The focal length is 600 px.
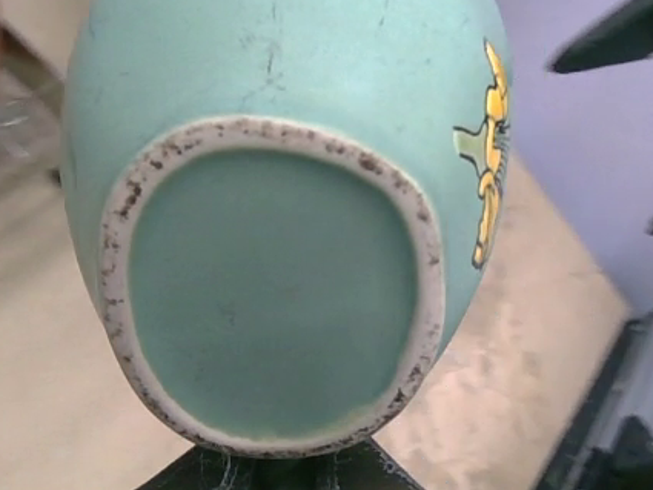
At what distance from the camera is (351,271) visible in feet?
0.24

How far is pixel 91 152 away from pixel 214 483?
1.88 inches

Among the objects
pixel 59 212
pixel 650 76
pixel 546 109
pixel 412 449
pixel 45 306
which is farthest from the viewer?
pixel 546 109

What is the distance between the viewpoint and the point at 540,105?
707 mm

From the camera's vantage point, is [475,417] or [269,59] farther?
[475,417]

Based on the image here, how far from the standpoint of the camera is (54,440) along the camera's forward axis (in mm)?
293

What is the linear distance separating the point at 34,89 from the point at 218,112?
30.2cm

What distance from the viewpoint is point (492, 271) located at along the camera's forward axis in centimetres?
57.3

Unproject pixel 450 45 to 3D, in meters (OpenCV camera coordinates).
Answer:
(0.016, -0.026, 0.081)

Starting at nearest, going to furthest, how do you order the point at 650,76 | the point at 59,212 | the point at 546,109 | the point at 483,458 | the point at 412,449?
the point at 59,212 → the point at 412,449 → the point at 483,458 → the point at 650,76 → the point at 546,109

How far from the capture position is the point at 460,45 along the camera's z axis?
8.2 centimetres

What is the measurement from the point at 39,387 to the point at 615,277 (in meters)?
0.66

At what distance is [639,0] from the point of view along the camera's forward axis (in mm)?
230

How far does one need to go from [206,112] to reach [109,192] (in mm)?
15

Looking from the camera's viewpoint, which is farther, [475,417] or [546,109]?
[546,109]

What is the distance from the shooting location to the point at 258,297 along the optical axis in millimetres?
74

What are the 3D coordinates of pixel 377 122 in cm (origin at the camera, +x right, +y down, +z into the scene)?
(0.6, -1.4, 6.9)

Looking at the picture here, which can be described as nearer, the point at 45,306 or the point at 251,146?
the point at 251,146

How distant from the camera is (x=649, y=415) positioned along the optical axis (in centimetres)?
60.5

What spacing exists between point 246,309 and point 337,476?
1.15 inches

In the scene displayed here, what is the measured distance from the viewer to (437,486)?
0.41 metres

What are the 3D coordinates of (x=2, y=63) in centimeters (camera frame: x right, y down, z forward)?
(-17.0, -9.4, 31.9)
